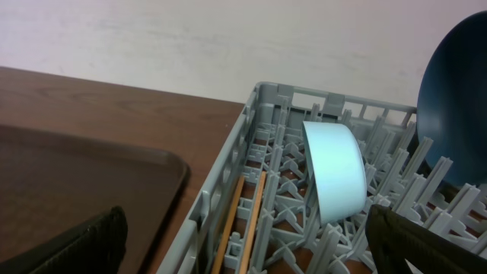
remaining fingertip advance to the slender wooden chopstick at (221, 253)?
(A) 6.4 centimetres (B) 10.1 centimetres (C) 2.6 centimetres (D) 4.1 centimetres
(B)
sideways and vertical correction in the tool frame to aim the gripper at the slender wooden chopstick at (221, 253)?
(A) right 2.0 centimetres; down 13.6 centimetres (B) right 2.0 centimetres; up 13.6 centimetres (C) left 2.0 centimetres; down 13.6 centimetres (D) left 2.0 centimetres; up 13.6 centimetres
(C)
